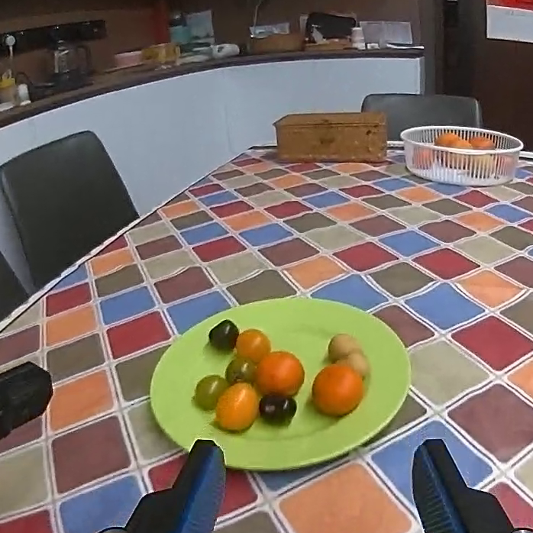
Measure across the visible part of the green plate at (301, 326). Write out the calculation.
True size ≈ 21.2 cm
Edge pixels: (151, 404), (409, 364)
Size in pixels = √((409 - 151)² + (404 - 364)²) = 261 px
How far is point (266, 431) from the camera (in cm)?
34.7
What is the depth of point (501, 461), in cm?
31.2
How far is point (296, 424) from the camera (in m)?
0.352
